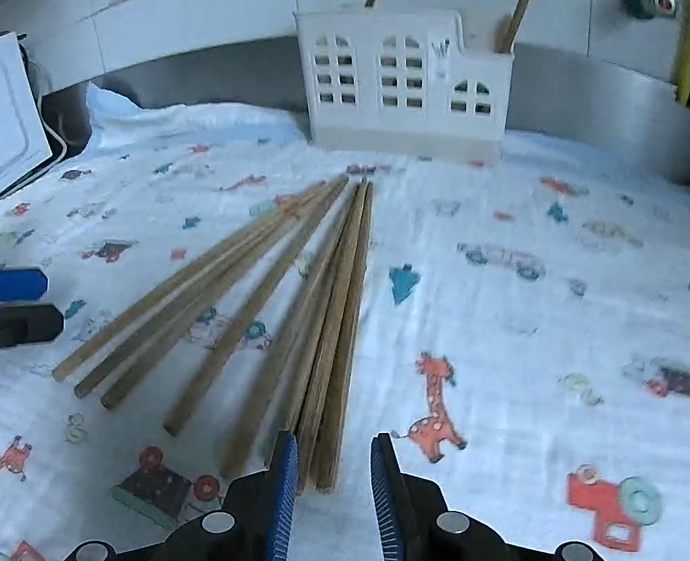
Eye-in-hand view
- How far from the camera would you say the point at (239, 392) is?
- 17.5 centimeters
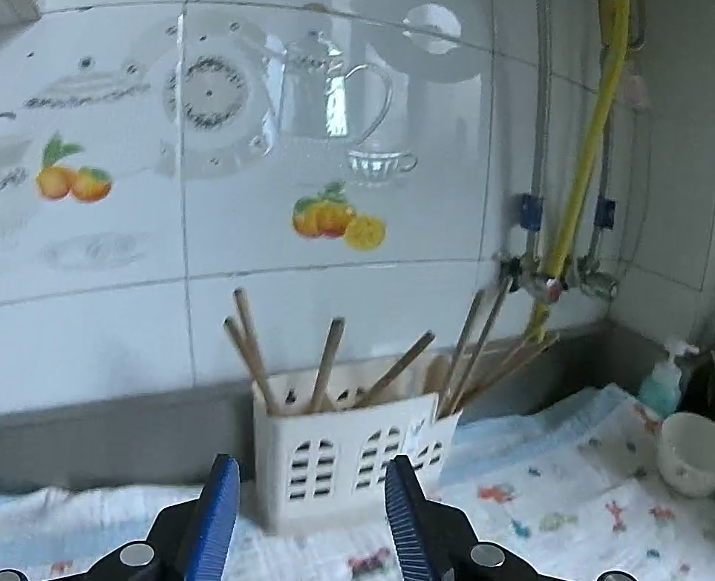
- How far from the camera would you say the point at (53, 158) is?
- 30.2 centimeters
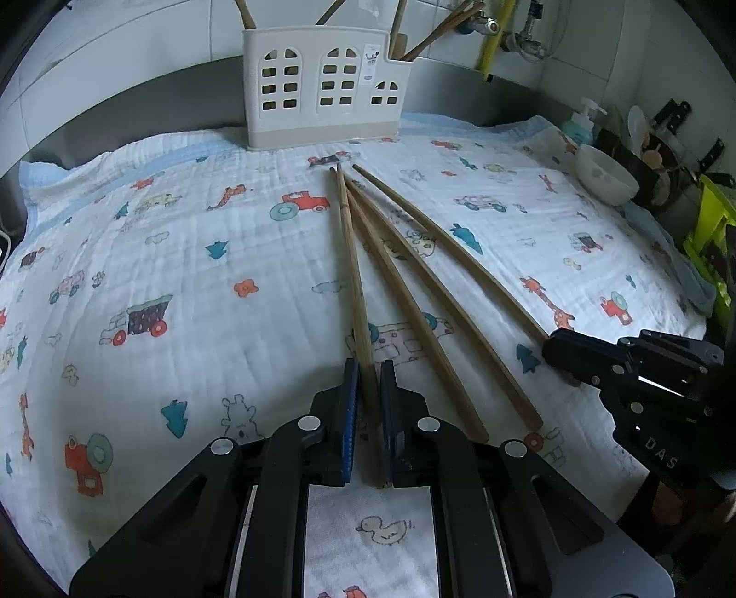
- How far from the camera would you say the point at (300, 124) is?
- 26.0 centimeters
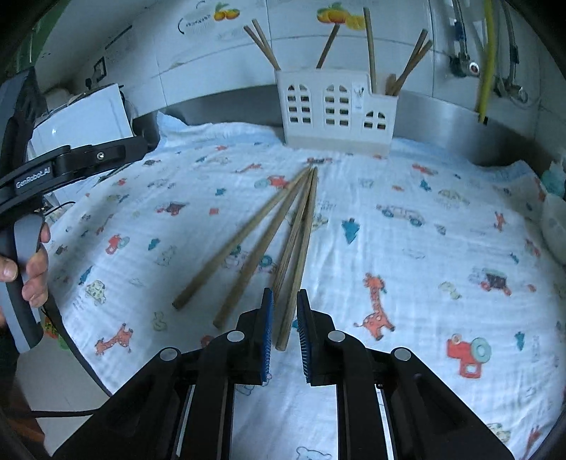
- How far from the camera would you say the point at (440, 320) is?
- 12.3 centimeters
